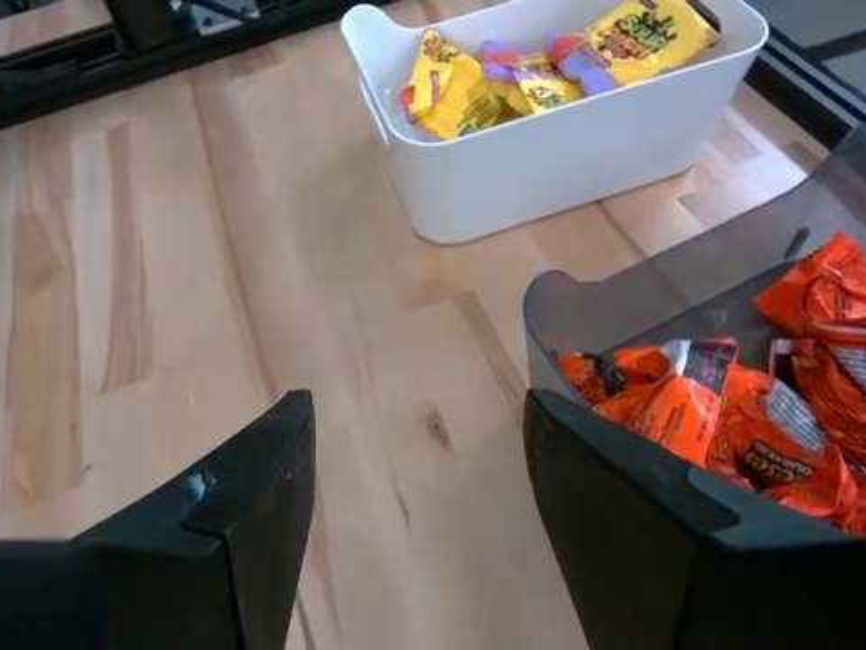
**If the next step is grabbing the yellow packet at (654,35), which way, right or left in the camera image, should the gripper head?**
Right.

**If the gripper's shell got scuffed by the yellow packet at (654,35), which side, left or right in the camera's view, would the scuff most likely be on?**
Right.

